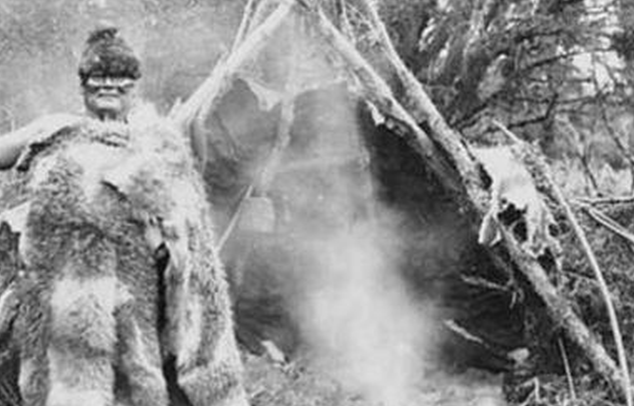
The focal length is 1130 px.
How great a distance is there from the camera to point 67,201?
4.14 metres

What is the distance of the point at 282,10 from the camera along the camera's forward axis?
230 inches

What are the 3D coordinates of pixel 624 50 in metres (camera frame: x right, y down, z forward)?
(1.78, -0.88, 6.67)

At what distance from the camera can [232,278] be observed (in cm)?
651

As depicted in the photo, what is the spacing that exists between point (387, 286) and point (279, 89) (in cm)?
127

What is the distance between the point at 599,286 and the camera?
5.95 meters

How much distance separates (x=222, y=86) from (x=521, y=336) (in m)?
2.25

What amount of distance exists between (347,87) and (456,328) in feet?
4.89

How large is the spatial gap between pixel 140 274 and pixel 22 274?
0.45 metres

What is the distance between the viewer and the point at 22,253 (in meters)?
4.20

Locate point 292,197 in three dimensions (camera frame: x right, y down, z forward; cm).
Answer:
(-14, -3, 639)

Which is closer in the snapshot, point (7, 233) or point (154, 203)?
point (154, 203)

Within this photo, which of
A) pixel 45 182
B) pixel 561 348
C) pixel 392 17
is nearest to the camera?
pixel 45 182

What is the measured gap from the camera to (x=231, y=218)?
6.30m

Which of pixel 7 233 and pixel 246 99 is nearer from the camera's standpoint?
pixel 7 233

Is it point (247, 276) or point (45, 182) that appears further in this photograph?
point (247, 276)

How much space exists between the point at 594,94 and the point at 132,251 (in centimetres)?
399

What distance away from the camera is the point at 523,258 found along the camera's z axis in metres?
5.86

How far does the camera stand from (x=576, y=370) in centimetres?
598

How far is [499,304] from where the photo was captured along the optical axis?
6532 millimetres

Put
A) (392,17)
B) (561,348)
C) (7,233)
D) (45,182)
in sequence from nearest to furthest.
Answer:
1. (45,182)
2. (7,233)
3. (561,348)
4. (392,17)

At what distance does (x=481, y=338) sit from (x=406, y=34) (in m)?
2.11

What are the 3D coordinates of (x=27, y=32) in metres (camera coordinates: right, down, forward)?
(-1.56, -0.92, 6.02)
